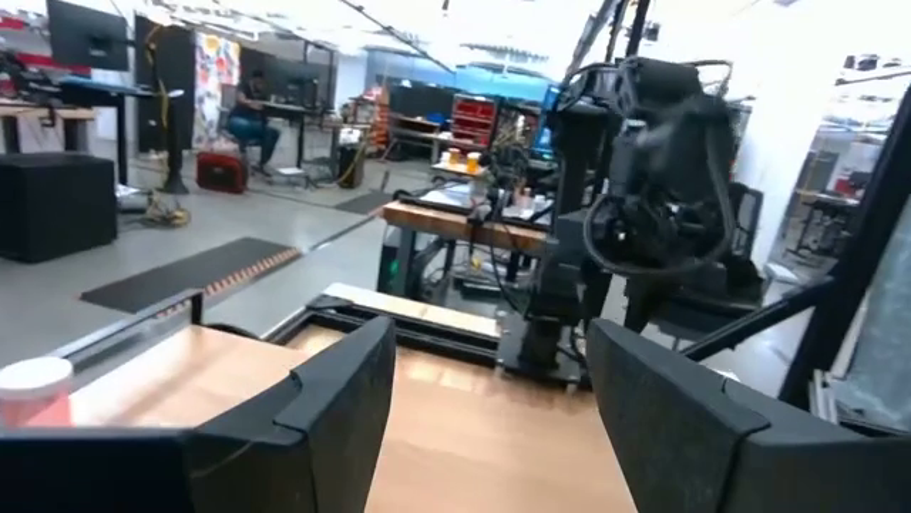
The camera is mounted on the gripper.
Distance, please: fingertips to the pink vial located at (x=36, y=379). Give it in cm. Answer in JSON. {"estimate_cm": 23}
